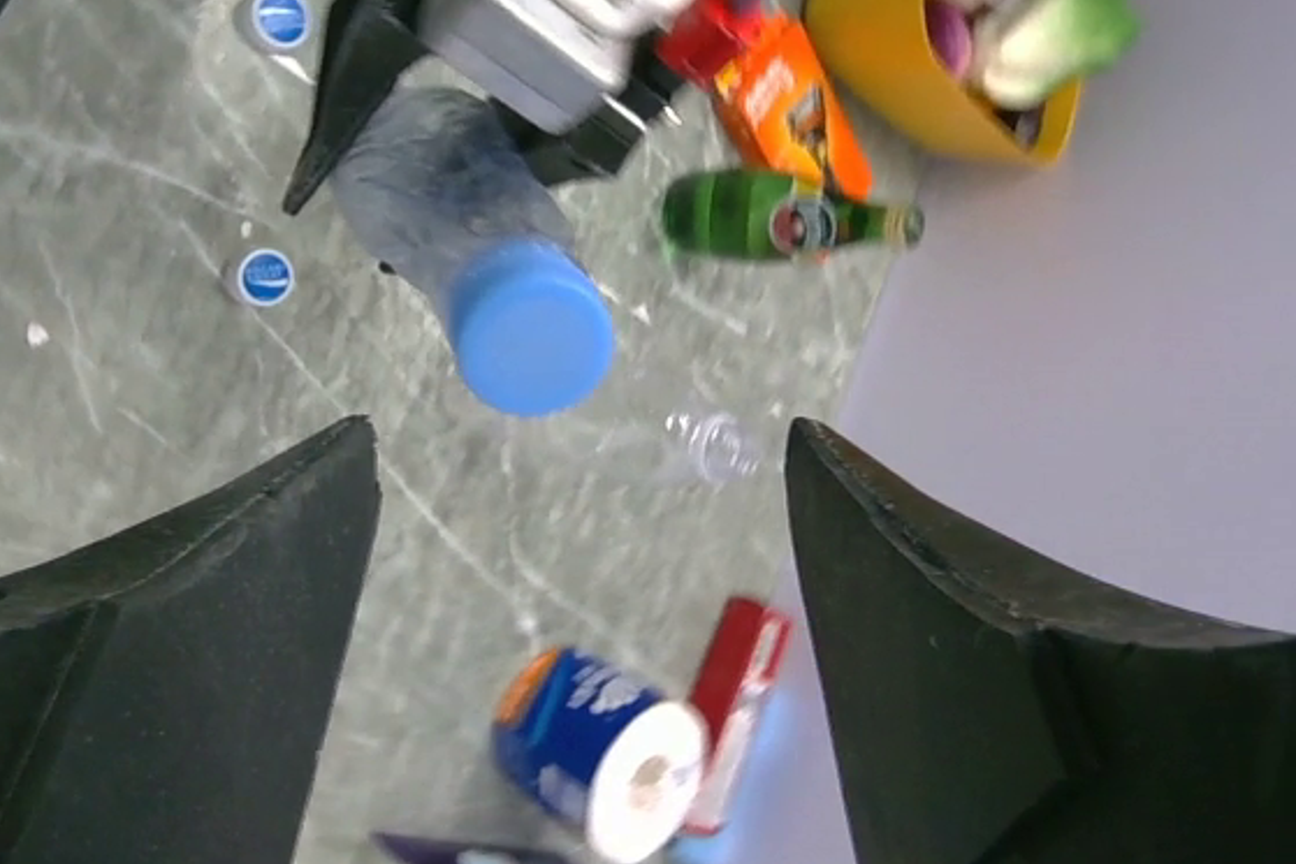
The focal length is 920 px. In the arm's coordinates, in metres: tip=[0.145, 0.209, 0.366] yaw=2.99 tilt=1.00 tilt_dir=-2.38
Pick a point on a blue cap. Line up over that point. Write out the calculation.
Blue cap: at (529, 323)
Where the gripper would land: (58, 280)
Offset right in the picture ≈ 0.013 m
Offset up in the picture ≈ 0.015 m, ignoring height (the point only appears below the landing spot because of the viewpoint)
Picture right, in the arm's axes = (cos(yaw), sin(yaw)) = (cos(2.99), sin(2.99)) = (-0.989, 0.151)
Picture up, in the arm's axes = (-sin(yaw), cos(yaw)) = (-0.151, -0.989)
Move = offset right × picture right + offset up × picture up = 0.013 × (-0.989, 0.151) + 0.015 × (-0.151, -0.989) = (-0.015, -0.013) m
New position = tip + move = (0.145, 0.209) + (-0.015, -0.013) = (0.130, 0.196) m
Length of the move = √((-0.015)² + (-0.013)²) = 0.01985 m
Already lined up (within 0.02 m)? 0.01985 < 0.02, so yes
